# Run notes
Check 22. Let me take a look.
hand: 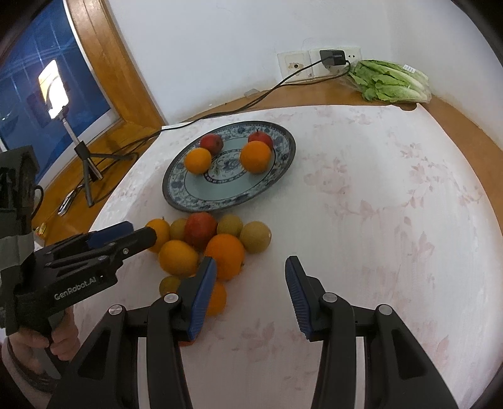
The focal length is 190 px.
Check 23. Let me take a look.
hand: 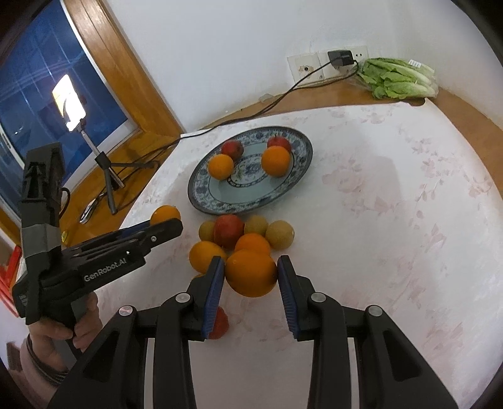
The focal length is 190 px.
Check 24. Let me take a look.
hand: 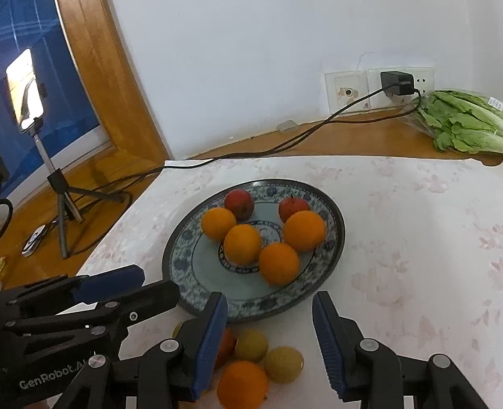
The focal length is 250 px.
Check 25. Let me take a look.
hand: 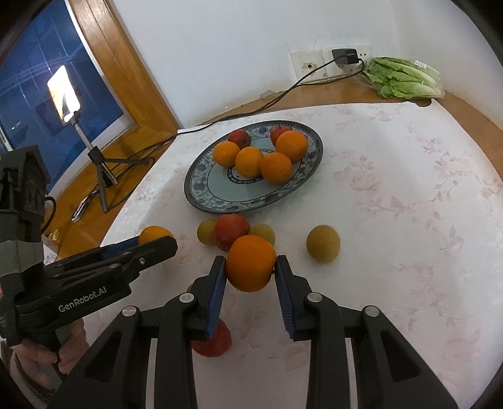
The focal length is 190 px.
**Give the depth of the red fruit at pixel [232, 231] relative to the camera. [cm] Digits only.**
15.3

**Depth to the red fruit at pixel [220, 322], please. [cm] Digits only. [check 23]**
12.8

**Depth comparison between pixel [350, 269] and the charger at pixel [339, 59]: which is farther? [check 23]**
charger at pixel [339, 59]

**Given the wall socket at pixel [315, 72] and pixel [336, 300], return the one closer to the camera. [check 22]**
pixel [336, 300]

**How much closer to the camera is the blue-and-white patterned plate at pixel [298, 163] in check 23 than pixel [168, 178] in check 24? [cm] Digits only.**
20.1

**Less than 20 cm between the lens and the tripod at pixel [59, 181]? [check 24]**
No

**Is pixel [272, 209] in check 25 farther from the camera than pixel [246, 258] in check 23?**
Yes

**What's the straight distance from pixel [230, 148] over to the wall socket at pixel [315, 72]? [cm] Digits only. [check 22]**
37.8

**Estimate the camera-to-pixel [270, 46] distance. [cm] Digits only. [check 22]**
34.7

